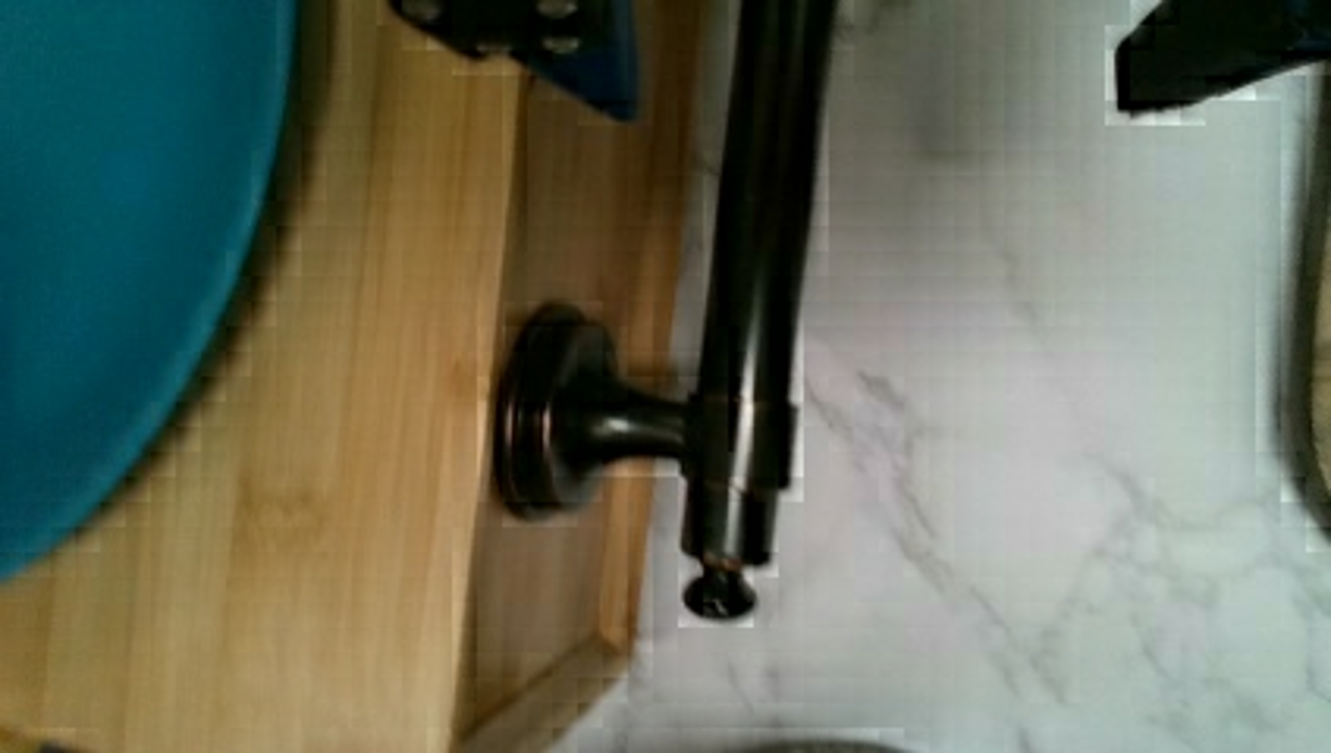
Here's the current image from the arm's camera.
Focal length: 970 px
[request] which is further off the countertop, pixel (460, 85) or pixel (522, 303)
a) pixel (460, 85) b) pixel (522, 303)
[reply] a
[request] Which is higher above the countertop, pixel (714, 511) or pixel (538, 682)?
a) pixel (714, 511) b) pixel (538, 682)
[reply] a
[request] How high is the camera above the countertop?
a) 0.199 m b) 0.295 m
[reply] b
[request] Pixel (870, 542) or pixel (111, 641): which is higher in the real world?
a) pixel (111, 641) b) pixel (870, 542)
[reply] a
